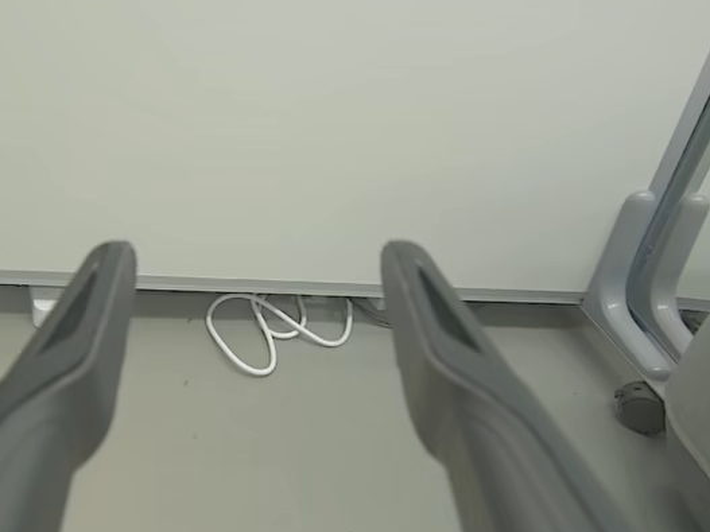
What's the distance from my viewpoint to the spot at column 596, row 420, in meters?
Somewhere near 0.863 m.
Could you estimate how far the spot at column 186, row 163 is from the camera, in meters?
It's about 0.719 m away.
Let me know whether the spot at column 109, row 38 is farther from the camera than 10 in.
yes
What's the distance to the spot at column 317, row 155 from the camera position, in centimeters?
Around 74.8 cm.
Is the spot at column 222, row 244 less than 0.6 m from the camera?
no
